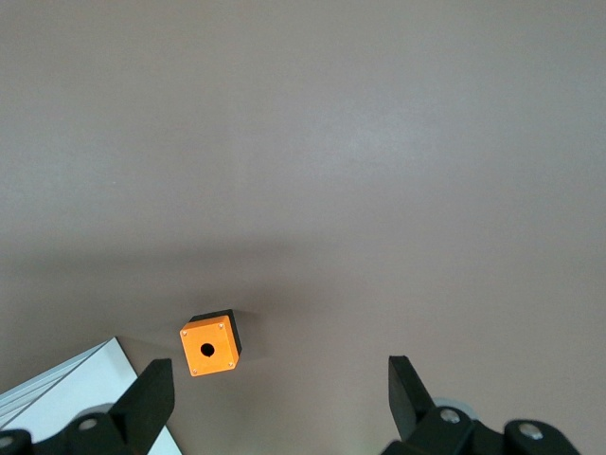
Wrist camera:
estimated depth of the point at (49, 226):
60.9 centimeters
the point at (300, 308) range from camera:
62.4 centimeters
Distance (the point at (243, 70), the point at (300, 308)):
39.7 centimeters
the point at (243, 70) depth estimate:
57.4 centimeters
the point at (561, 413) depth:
64.0 centimeters
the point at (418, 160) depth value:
58.8 centimeters
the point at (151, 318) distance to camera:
62.9 centimeters
